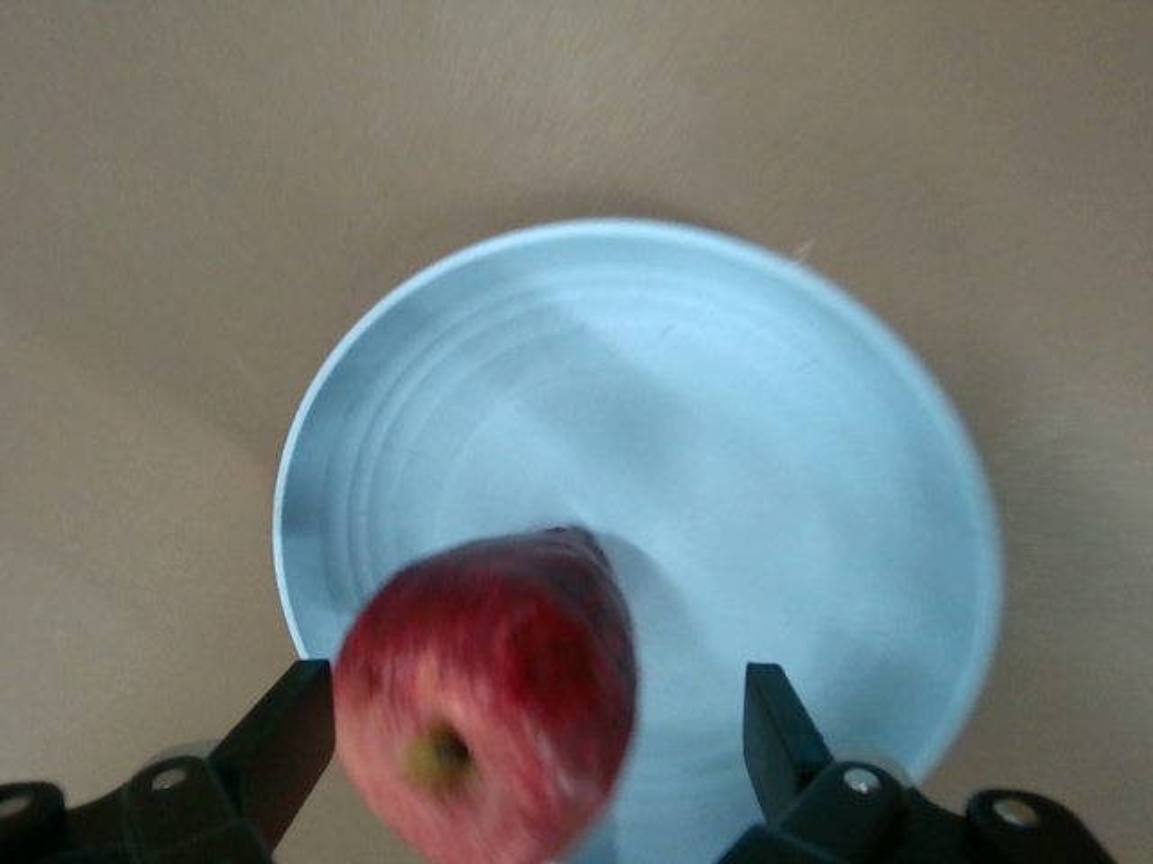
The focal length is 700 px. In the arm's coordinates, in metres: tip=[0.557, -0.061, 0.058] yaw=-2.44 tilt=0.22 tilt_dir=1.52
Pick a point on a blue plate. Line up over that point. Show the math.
Blue plate: at (721, 450)
Going straight down, the gripper lands at: (538, 703)
Error right in the image ≈ 0.044 m
Error up in the image ≈ 0.047 m
Image right, in the arm's axes = (cos(yaw), sin(yaw)) = (cos(-2.44), sin(-2.44)) = (-0.764, -0.645)
Image up, in the arm's axes = (-sin(yaw), cos(yaw)) = (0.645, -0.764)
Move = error right * image right + error up * image up = 0.044 * (-0.764, -0.645) + 0.047 * (0.645, -0.764) = (-0.003, -0.064) m
New position = tip + move = (0.557, -0.061) + (-0.003, -0.064) = (0.554, -0.125) m
Length of the move = sqrt((-0.003)^2 + (-0.064)^2) = 0.064 m
Lined up already (within 0.02 m)? 0.064 >= 0.02, so no
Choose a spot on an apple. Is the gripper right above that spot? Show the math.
Apple: at (490, 719)
Going straight down, the gripper lands at: (538, 703)
Error right in the image ≈ -0.006 m
Error up in the image ≈ 0.008 m (measured in the arm's xy plane; from this camera angle, the point appears below the landing spot)
Image right, in the arm's axes = (cos(yaw), sin(yaw)) = (cos(-2.44), sin(-2.44)) = (-0.764, -0.645)
Image up, in the arm's axes = (-sin(yaw), cos(yaw)) = (0.645, -0.764)
Move = error right * image right + error up * image up = -0.006 * (-0.764, -0.645) + 0.008 * (0.645, -0.764) = (0.010, -0.002) m
New position = tip + move = (0.557, -0.061) + (0.010, -0.002) = (0.567, -0.063) m
Length of the move = sqrt(0.010^2 + (-0.002)^2) = 0.010 m
Lined up (within 0.02 m)? 0.010 < 0.02, so yes
